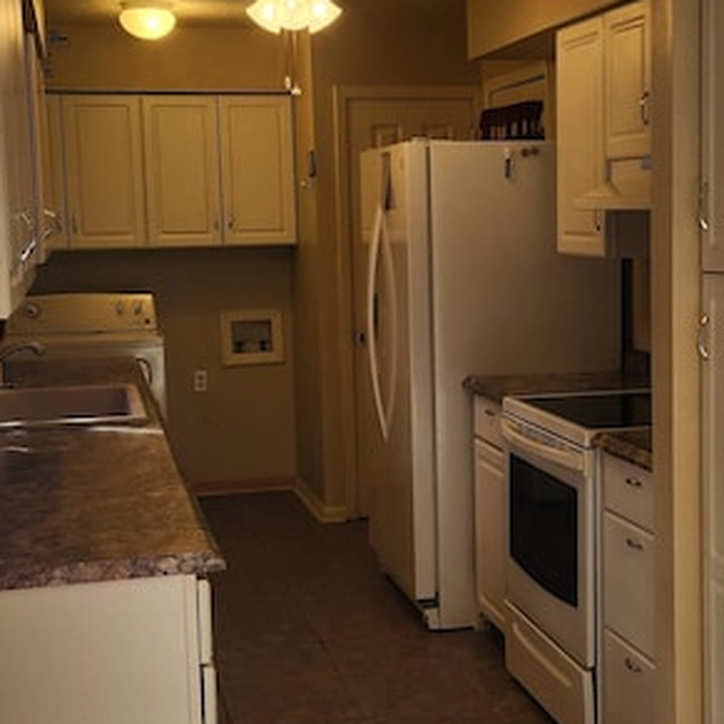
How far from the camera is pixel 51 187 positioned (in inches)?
226

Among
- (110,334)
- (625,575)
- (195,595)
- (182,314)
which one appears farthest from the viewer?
(182,314)

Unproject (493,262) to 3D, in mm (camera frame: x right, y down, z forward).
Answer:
(453, -341, 4981)

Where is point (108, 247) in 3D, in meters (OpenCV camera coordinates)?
(-1.22, -0.55, 7.15)

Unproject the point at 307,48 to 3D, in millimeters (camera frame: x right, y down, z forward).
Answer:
(-243, -1418, 6660)

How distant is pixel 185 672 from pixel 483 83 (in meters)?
4.73

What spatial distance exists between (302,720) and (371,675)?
448 mm

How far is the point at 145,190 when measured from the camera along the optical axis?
7174 mm

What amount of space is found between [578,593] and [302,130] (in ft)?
12.1

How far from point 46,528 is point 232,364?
4.97 m

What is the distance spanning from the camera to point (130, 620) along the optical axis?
7.82 ft

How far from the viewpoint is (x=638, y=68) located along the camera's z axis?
404cm

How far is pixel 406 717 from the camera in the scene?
4.16m

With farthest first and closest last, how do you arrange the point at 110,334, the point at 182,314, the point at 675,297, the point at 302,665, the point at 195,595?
the point at 182,314 > the point at 110,334 > the point at 302,665 > the point at 675,297 > the point at 195,595

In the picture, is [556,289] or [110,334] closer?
[556,289]

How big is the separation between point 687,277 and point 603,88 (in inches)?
59.0

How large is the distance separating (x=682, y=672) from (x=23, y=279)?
5.15 feet

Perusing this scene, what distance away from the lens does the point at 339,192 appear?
660 centimetres

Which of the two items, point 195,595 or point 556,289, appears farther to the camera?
point 556,289

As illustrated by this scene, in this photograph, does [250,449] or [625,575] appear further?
[250,449]

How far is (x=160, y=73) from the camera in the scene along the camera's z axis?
7253 mm

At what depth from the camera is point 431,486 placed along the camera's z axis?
198 inches

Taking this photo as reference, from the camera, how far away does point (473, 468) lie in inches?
198
